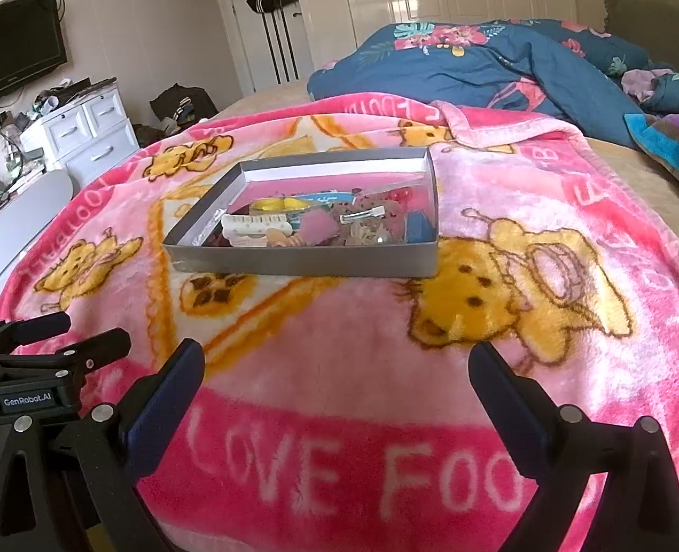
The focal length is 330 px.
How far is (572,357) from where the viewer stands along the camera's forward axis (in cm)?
18.8

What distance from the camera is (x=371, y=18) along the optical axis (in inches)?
79.51

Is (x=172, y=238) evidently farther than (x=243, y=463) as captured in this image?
Yes

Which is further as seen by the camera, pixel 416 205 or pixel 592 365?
pixel 416 205

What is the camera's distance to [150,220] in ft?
1.56

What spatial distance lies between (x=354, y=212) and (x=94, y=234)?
48.9 centimetres

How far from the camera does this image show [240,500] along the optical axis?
0.566 feet

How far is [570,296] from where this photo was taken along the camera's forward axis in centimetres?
22.6

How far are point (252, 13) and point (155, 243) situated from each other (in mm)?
3401

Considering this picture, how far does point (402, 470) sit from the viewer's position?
0.17 metres

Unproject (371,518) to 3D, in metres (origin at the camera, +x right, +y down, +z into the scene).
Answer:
(0.019, 0.144, 0.155)

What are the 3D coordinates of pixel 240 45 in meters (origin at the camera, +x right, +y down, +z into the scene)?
(-1.063, -2.427, 2.741)

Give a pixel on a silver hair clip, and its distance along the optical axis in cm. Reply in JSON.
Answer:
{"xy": [362, 216], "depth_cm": 33.5}

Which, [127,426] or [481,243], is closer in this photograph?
[127,426]

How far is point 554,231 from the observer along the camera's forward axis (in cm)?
30.0

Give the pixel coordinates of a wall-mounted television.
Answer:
(2,51)

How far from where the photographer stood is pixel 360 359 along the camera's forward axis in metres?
0.23

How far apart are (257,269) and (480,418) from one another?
245mm

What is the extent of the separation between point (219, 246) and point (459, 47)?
0.61 metres
